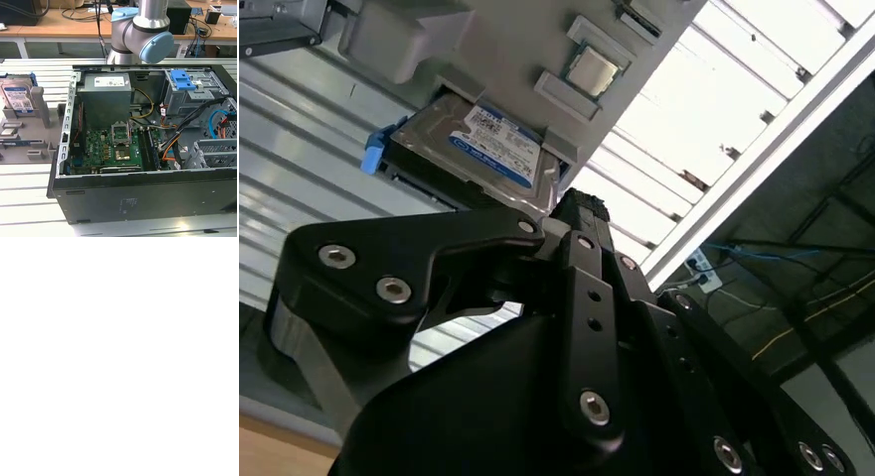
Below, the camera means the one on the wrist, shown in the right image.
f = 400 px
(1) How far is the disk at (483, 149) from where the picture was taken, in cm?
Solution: approx. 25.2 cm
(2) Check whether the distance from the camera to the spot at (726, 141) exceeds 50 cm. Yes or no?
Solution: no
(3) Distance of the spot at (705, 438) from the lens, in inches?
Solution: approx. 2.7 in
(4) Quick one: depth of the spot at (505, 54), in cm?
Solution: approx. 31.3 cm
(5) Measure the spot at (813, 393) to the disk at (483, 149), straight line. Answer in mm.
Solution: approx. 1850 mm
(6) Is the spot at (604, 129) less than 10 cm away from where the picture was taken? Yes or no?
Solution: no
